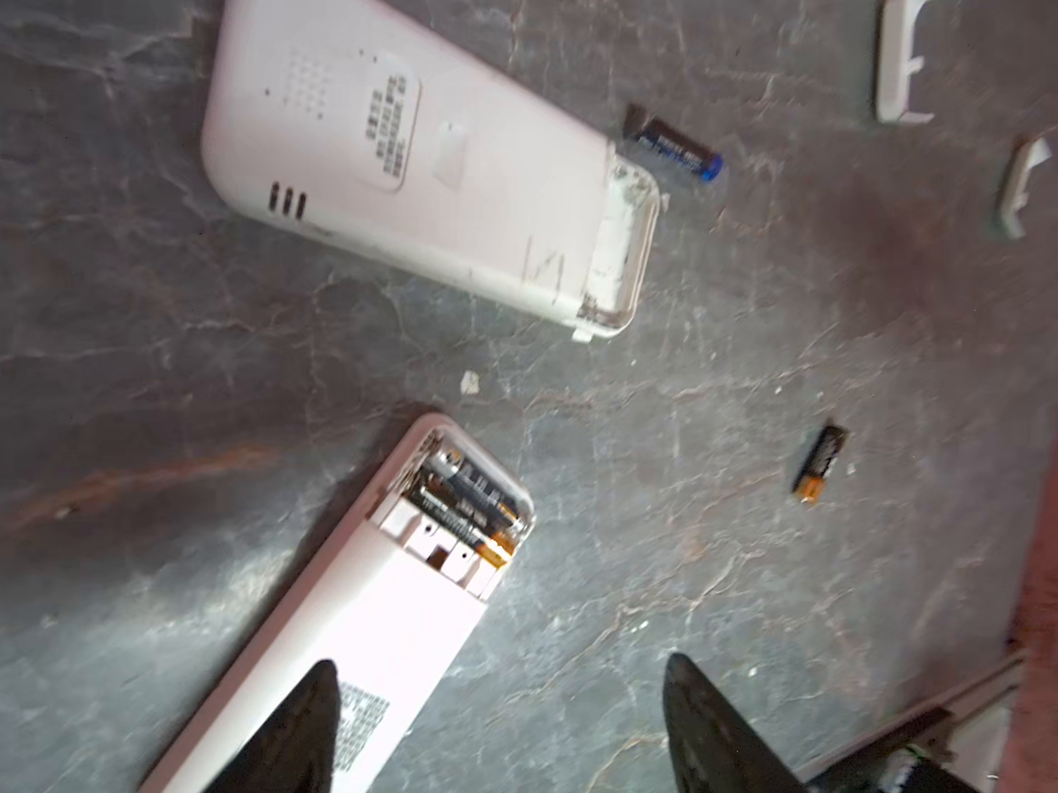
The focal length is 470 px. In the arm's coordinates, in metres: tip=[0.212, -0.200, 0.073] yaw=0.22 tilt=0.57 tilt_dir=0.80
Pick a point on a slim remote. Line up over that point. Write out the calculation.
Slim remote: pixel (418, 623)
Where the gripper would land: (414, 575)
Offset right in the image: about 0.001 m
Offset up in the image: about -0.016 m
Image right, in the arm's axes = (cos(yaw), sin(yaw)) = (cos(0.22), sin(0.22)) = (0.976, 0.218)
Image up, in the arm's axes = (-sin(yaw), cos(yaw)) = (-0.218, 0.976)
Move = offset right * image right + offset up * image up = 0.001 * (0.976, 0.218) + (-0.016) * (-0.218, 0.976) = (0.004, -0.015) m
New position = tip + move = (0.212, -0.200) + (0.004, -0.015) = (0.216, -0.215) m
Distance to move = sqrt(0.004^2 + (-0.015)^2) = 0.016 m
Lined up before the move (within 0.02 m)? 0.016 < 0.02, so yes
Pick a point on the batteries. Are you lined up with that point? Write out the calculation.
Batteries: pixel (461, 524)
Where the gripper would land: (414, 575)
Offset right in the image: about 0.017 m
Offset up in the image: about 0.009 m
Image right, in the arm's axes = (cos(yaw), sin(yaw)) = (cos(0.22), sin(0.22)) = (0.976, 0.218)
Image up, in the arm's axes = (-sin(yaw), cos(yaw)) = (-0.218, 0.976)
Move = offset right * image right + offset up * image up = 0.017 * (0.976, 0.218) + 0.009 * (-0.218, 0.976) = (0.015, 0.012) m
New position = tip + move = (0.212, -0.200) + (0.015, 0.012) = (0.227, -0.188) m
Distance to move = sqrt(0.015^2 + 0.012^2) = 0.019 m
Lined up (within 0.02 m)? 0.019 < 0.02, so yes
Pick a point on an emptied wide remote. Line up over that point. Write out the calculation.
Emptied wide remote: pixel (418, 165)
Where the gripper would land: (414, 575)
Offset right in the image: about 0.004 m
Offset up in the image: about 0.105 m
Image right, in the arm's axes = (cos(yaw), sin(yaw)) = (cos(0.22), sin(0.22)) = (0.976, 0.218)
Image up, in the arm's axes = (-sin(yaw), cos(yaw)) = (-0.218, 0.976)
Move = offset right * image right + offset up * image up = 0.004 * (0.976, 0.218) + 0.105 * (-0.218, 0.976) = (-0.019, 0.103) m
New position = tip + move = (0.212, -0.200) + (-0.019, 0.103) = (0.193, -0.097) m
Distance to move = sqrt((-0.019)^2 + 0.103^2) = 0.105 m
Lined up before the move (within 0.02 m)? 0.105 >= 0.02, so no
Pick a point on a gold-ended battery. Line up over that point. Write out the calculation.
Gold-ended battery: pixel (818, 463)
Where the gripper would land: (414, 575)
Offset right in the image: about 0.225 m
Offset up in the image: about 0.000 m
Image right, in the arm's axes = (cos(yaw), sin(yaw)) = (cos(0.22), sin(0.22)) = (0.976, 0.218)
Image up, in the arm's axes = (-sin(yaw), cos(yaw)) = (-0.218, 0.976)
Move = offset right * image right + offset up * image up = 0.225 * (0.976, 0.218) + 0.000 * (-0.218, 0.976) = (0.220, 0.049) m
New position = tip + move = (0.212, -0.200) + (0.220, 0.049) = (0.432, -0.151) m
Distance to move = sqrt(0.220^2 + 0.049^2) = 0.225 m
Lined up before the move (within 0.02 m)? 0.225 >= 0.02, so no
